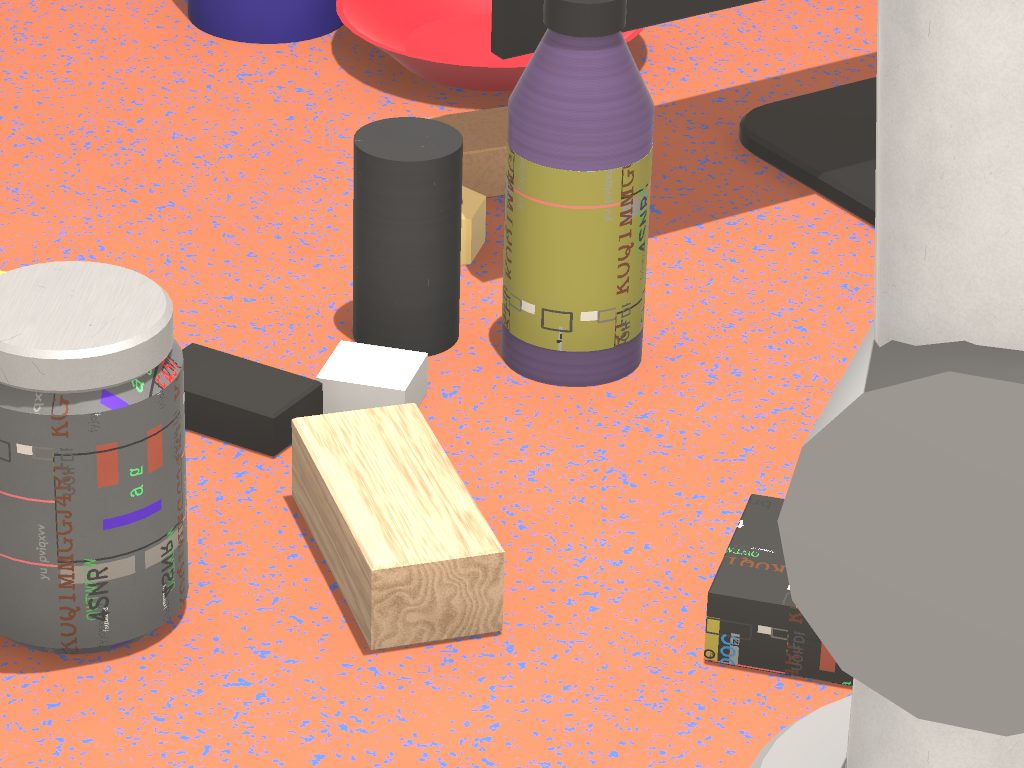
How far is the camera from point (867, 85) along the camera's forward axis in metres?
1.475

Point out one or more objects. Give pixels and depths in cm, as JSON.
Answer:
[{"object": "bottle", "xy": [577, 202], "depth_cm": 120.1}]

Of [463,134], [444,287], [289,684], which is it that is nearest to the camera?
[289,684]

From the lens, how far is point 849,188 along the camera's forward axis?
137.7cm

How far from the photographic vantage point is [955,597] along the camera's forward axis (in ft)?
2.787

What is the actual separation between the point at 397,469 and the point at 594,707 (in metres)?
0.118

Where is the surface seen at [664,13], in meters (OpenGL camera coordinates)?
(0.059, 0.144, -1.283)

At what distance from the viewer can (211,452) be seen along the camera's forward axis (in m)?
1.186

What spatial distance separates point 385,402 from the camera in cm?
120.0

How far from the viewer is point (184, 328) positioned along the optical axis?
1271 millimetres

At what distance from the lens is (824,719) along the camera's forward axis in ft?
3.222

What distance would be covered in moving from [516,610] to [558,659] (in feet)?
0.106

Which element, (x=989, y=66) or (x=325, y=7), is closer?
(x=989, y=66)

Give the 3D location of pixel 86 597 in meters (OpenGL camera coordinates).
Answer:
(-0.135, -0.068, -1.050)

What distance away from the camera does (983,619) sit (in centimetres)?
85.0

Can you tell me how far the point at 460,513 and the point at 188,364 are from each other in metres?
0.164

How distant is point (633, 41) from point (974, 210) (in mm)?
733

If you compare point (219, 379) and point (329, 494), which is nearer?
point (329, 494)
